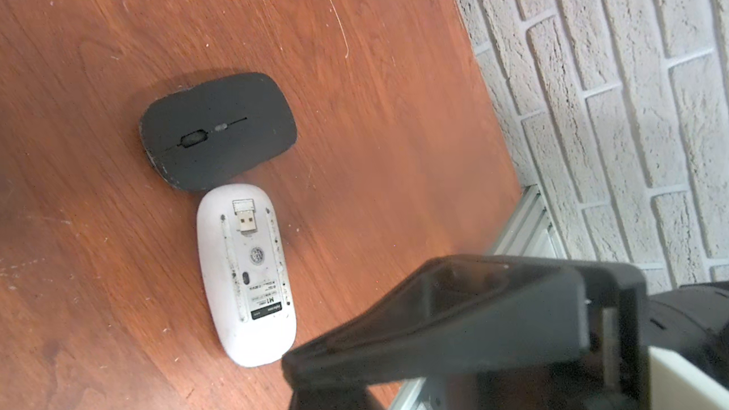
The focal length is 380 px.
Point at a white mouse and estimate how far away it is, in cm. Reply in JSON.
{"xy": [245, 271], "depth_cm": 24.6}
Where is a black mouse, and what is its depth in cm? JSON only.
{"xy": [219, 127], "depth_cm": 25.1}
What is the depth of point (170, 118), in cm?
23.4
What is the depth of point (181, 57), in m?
0.258
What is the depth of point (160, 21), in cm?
25.1
